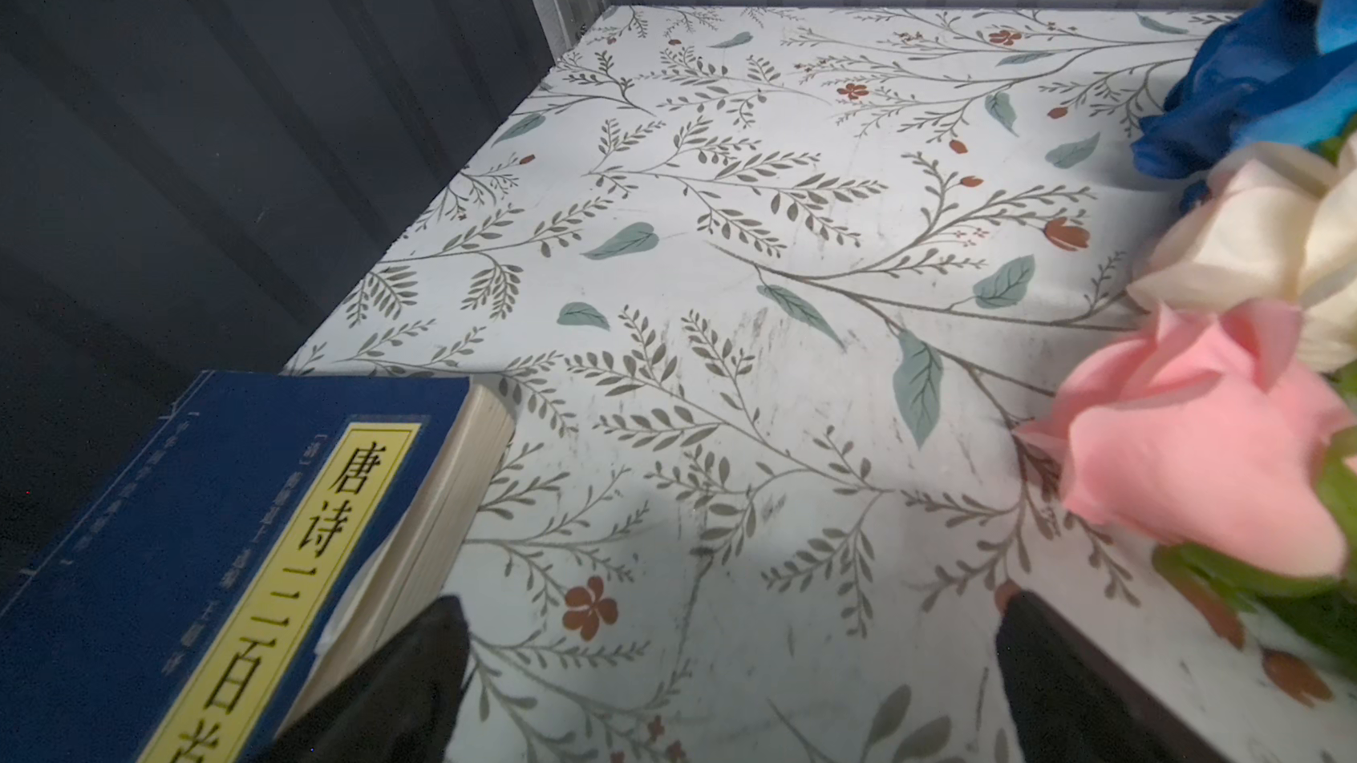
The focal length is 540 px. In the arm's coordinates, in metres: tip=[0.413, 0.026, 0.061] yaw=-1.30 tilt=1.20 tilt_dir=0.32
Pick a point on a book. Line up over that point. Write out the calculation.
Book: pixel (212, 542)
Where the gripper would land: (752, 685)
Error right in the picture ~ -0.152 m
Error up in the picture ~ 0.034 m
Picture right, in the arm's axes = (cos(yaw), sin(yaw)) = (cos(-1.30), sin(-1.30)) = (0.267, -0.964)
Picture up, in the arm's axes = (-sin(yaw), cos(yaw)) = (0.964, 0.267)
Move = error right * picture right + error up * picture up = -0.152 * (0.267, -0.964) + 0.034 * (0.964, 0.267) = (-0.008, 0.156) m
Target = tip + move = (0.413, 0.026) + (-0.008, 0.156) = (0.405, 0.182) m
Distance to move = sqrt((-0.008)**2 + 0.156**2) = 0.156 m
Lined up to begin with (within 0.02 m)? 0.156 >= 0.02, so no
